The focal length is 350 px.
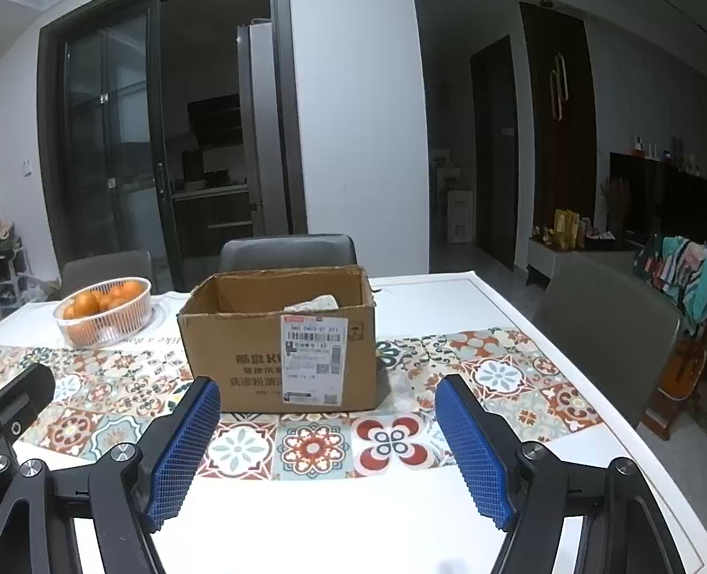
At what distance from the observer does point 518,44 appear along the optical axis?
2.043m

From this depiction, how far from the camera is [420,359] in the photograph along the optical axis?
53.7 centimetres

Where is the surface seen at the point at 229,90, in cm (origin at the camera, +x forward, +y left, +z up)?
(308.1, 124.6, 204.1)

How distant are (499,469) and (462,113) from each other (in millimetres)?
3931

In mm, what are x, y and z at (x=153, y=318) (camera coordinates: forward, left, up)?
(705, 452, -72)

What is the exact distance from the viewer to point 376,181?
155.5cm

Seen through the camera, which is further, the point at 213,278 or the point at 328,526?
the point at 213,278

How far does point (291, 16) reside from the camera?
1.236 meters

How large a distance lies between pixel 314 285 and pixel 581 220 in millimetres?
2446

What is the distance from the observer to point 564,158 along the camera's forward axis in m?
2.238

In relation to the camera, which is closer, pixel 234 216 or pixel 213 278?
pixel 213 278

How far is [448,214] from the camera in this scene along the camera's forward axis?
3587 mm

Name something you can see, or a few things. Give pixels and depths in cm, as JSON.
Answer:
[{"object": "shipping label", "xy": [313, 359], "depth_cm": 39.5}, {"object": "open cardboard box", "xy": [284, 342], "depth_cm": 38.4}]

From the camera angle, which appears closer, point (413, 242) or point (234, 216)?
point (413, 242)

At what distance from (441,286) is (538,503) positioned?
0.773 meters

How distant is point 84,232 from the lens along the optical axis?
162.5 centimetres

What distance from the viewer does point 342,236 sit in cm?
89.6

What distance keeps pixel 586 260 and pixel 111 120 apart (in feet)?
6.923
